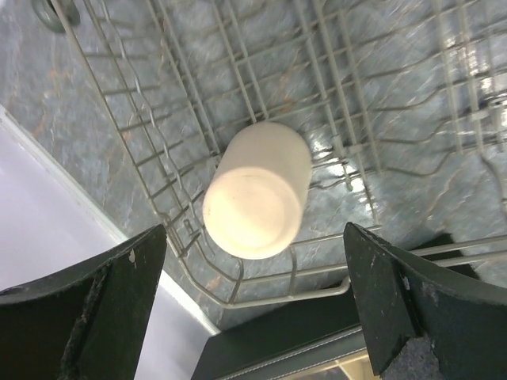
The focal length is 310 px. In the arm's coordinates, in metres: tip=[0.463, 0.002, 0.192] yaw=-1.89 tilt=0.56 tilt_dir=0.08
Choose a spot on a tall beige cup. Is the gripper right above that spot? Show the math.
Tall beige cup: pixel (257, 191)
Where the gripper would land: (269, 201)
Offset right in the picture ≈ -0.006 m
Offset up in the picture ≈ 0.006 m
Picture right, in the arm's axes = (cos(yaw), sin(yaw)) = (cos(-1.89), sin(-1.89)) = (-0.314, -0.949)
Picture up, in the arm's axes = (-sin(yaw), cos(yaw)) = (0.949, -0.314)
Move = offset right × picture right + offset up × picture up = -0.006 × (-0.314, -0.949) + 0.006 × (0.949, -0.314) = (0.008, 0.004) m
Goal = tip + move = (0.463, 0.002) + (0.008, 0.004) = (0.471, 0.006) m
Length of the move = √(0.008² + 0.004²) = 0.009 m
Lined up (within 0.02 m)? 0.009 < 0.02, so yes
